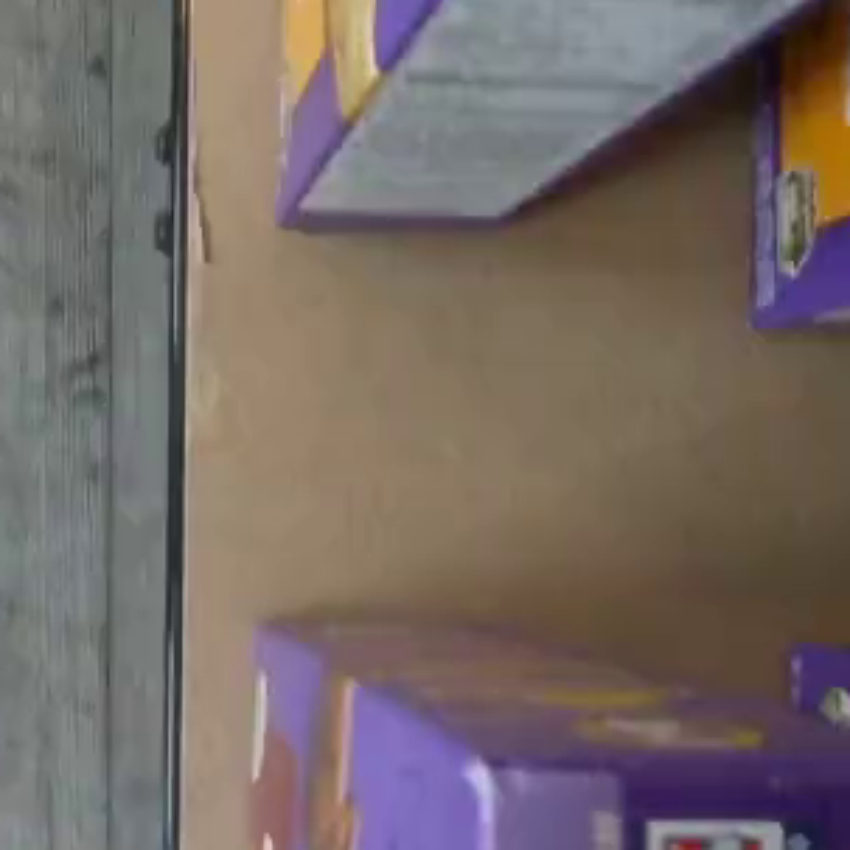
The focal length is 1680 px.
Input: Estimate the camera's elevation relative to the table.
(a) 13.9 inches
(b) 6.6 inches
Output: a
